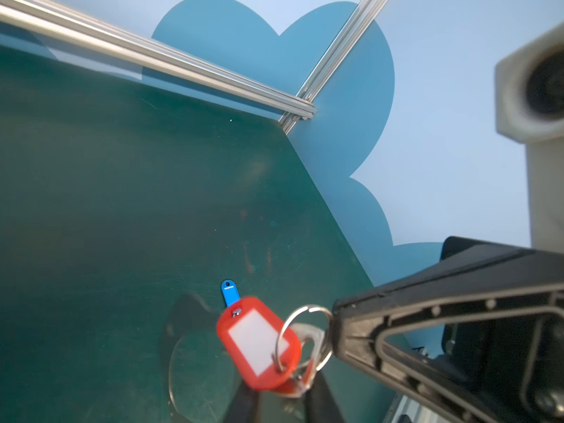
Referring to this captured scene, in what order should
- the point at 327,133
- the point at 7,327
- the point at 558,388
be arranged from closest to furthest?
the point at 558,388 → the point at 7,327 → the point at 327,133

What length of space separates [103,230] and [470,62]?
67.8 centimetres

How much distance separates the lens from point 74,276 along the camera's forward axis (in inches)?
9.69

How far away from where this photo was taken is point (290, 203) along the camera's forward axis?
0.55 metres

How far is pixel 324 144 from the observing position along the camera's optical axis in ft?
2.29

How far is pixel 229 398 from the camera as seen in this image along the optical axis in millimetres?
266

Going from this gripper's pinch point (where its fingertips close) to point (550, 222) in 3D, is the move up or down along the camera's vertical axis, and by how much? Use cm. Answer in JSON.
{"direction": "up", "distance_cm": 5.6}

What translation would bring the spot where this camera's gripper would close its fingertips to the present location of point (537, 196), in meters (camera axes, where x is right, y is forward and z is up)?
(0.103, 0.007, 0.065)

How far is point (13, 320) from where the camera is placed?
8.00 inches

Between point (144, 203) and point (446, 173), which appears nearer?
point (144, 203)

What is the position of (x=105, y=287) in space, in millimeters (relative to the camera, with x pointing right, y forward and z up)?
(-196, 256, -79)

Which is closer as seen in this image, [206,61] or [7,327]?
[7,327]

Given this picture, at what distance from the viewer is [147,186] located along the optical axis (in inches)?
13.94

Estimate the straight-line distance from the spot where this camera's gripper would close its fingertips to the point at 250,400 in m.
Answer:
0.02

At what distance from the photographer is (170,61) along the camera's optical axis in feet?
1.37

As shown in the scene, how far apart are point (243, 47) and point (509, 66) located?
21.02 inches

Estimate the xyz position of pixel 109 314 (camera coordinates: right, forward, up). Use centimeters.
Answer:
(-18.5, 24.5, -10.3)

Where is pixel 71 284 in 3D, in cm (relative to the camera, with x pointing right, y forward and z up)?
(-22.0, 24.1, -7.1)

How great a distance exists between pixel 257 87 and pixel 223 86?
0.09m

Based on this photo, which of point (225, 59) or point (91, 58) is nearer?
point (91, 58)

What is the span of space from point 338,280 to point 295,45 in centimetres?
50.9

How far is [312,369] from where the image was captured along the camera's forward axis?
0.08 meters

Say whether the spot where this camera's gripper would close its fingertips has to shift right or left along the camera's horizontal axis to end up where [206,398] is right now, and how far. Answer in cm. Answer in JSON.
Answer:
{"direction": "left", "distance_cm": 8.6}

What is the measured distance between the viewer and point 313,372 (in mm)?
78

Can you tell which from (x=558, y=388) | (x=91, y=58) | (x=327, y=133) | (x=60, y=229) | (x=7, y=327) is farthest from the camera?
(x=327, y=133)

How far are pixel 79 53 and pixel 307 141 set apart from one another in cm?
51.8

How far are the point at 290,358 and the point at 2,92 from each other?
17.83 inches
